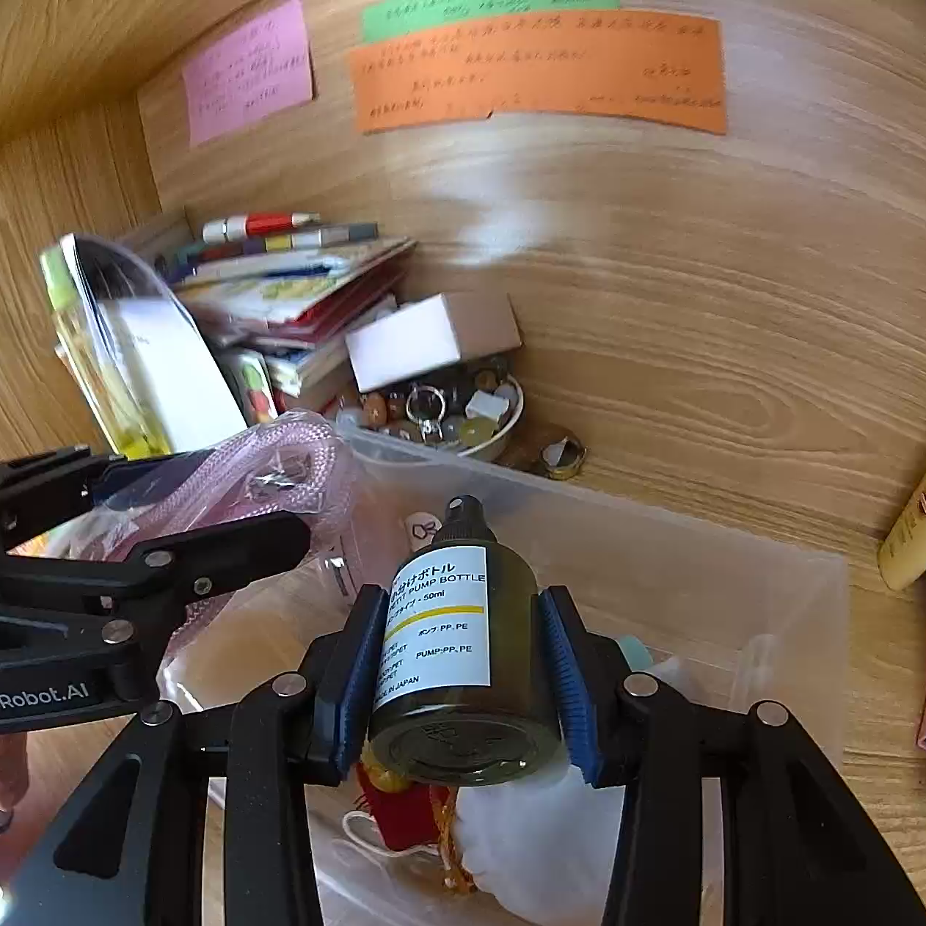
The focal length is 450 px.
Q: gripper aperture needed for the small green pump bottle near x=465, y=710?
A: 3.5 centimetres
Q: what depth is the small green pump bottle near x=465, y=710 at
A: 7.4 centimetres
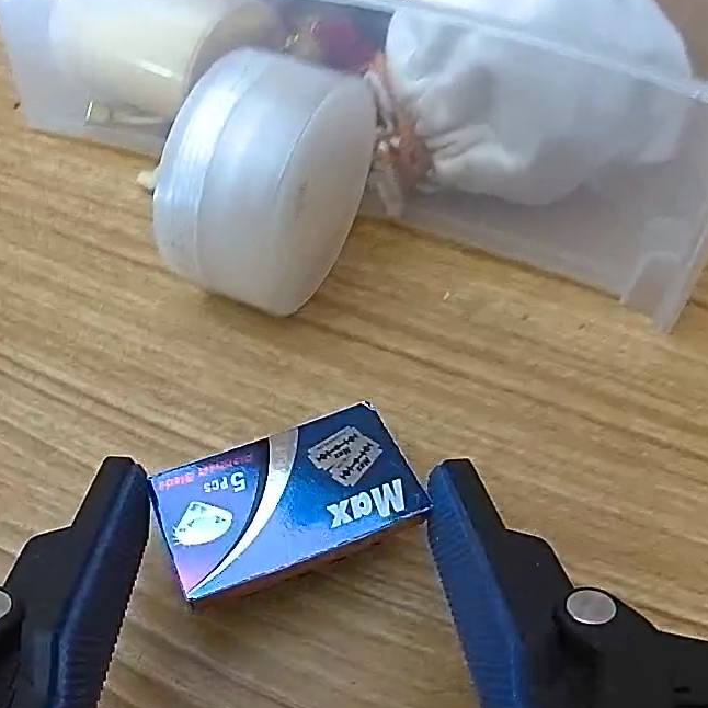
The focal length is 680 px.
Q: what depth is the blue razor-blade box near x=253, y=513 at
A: 11.5 centimetres
